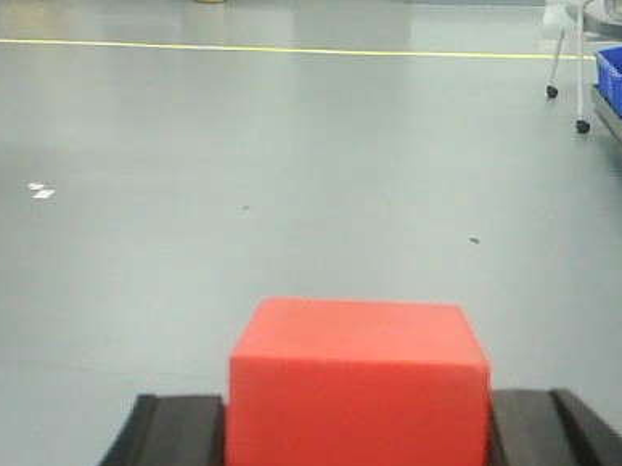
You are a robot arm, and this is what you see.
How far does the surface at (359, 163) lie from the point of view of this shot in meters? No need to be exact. 2.9 m
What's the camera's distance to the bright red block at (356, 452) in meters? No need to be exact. 0.1 m
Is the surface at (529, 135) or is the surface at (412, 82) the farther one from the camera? The surface at (412, 82)
